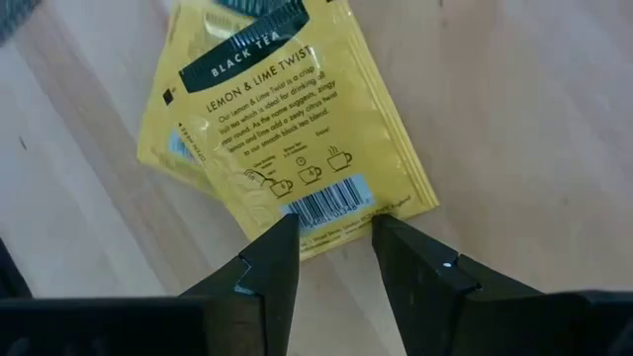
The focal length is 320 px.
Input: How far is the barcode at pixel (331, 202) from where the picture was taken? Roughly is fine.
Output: 101 millimeters
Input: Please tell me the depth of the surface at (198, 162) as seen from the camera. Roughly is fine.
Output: 106 millimeters
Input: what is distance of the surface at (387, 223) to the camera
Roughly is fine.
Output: 98 millimeters
